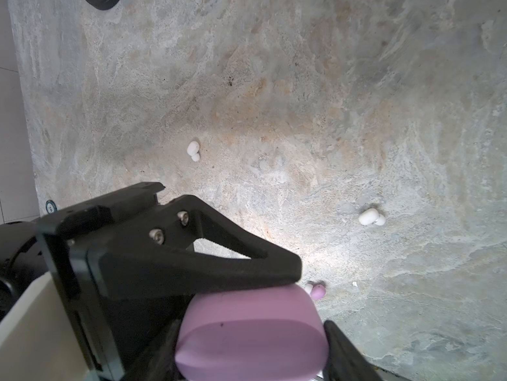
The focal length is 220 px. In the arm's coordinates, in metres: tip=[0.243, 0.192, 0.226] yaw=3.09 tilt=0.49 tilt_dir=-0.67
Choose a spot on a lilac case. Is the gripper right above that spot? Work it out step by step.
Lilac case: at (243, 322)
Where the gripper would land: (249, 329)
Error right in the image ≈ 0.004 m
Error up in the image ≈ 0.016 m
Image right, in the arm's axes = (cos(yaw), sin(yaw)) = (cos(3.09), sin(3.09)) = (-0.999, 0.052)
Image up, in the arm's axes = (-sin(yaw), cos(yaw)) = (-0.052, -0.999)
Move = error right × image right + error up × image up = 0.004 × (-0.999, 0.052) + 0.016 × (-0.052, -0.999) = (-0.005, -0.016) m
New position = tip + move = (0.243, 0.192) + (-0.005, -0.016) = (0.238, 0.176) m
Distance to move = √((-0.005)² + (-0.016)²) = 0.017 m
Lined up (within 0.02 m)? 0.017 < 0.02, so yes
